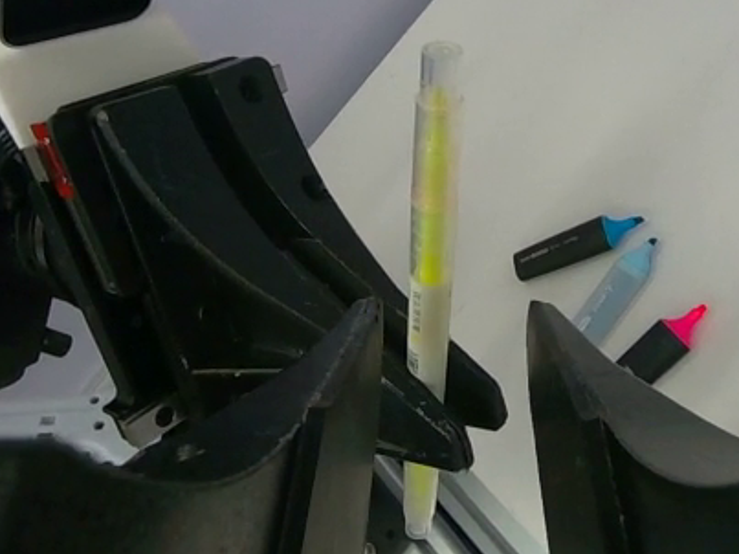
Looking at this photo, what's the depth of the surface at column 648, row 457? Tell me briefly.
6.8cm, roughly.

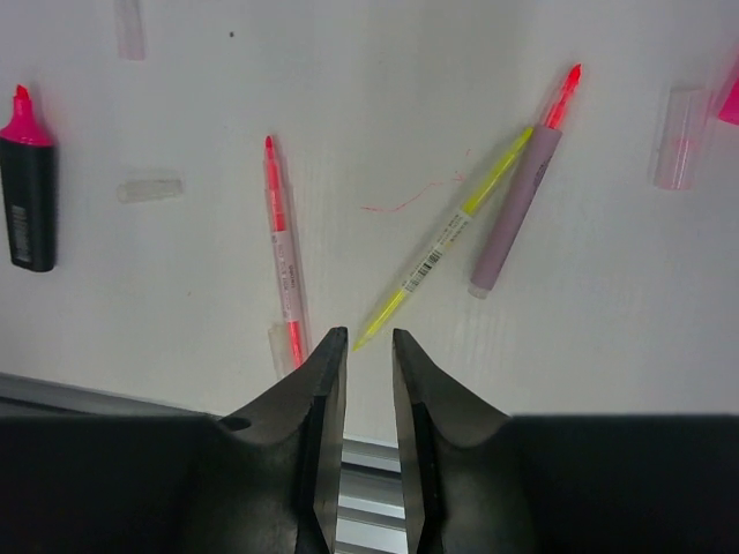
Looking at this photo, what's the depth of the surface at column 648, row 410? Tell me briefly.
22.7cm, roughly.

